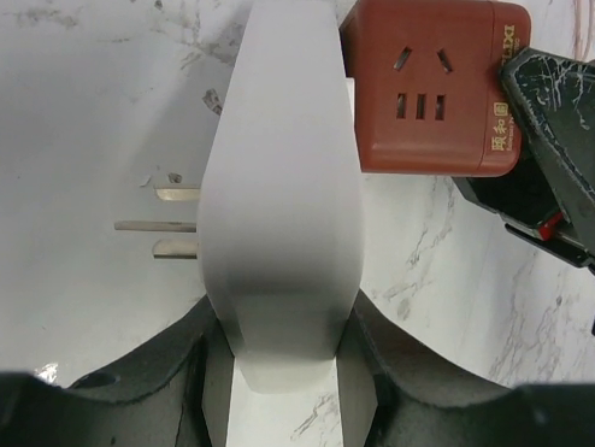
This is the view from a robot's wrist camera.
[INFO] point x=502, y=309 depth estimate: 36 centimeters
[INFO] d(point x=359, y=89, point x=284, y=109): 5 centimeters
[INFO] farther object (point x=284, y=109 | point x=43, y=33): point x=43, y=33
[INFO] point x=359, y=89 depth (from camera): 15 centimeters
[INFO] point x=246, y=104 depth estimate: 11 centimeters
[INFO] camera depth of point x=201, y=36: 18 centimeters
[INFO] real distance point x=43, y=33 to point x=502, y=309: 35 centimeters
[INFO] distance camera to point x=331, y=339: 12 centimeters
